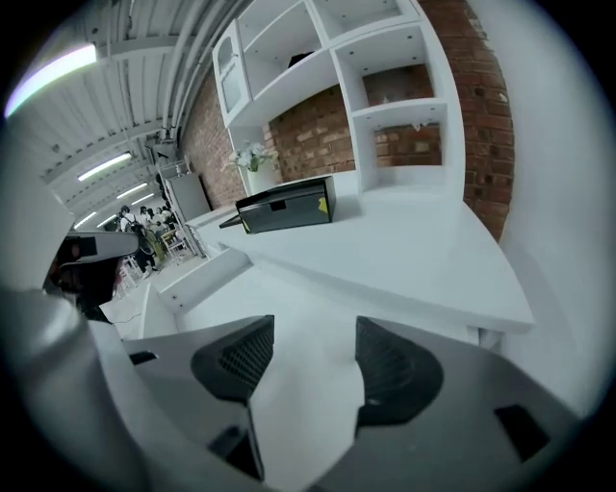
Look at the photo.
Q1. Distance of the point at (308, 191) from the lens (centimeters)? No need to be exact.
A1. It's about 36 centimeters away.

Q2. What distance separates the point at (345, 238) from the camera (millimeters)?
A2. About 204 millimeters.

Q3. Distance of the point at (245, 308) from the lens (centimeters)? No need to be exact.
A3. That's 29 centimeters.

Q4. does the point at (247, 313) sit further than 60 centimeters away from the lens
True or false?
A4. false

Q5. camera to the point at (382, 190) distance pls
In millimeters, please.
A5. It's 408 millimeters away.

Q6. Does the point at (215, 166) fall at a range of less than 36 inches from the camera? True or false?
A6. false

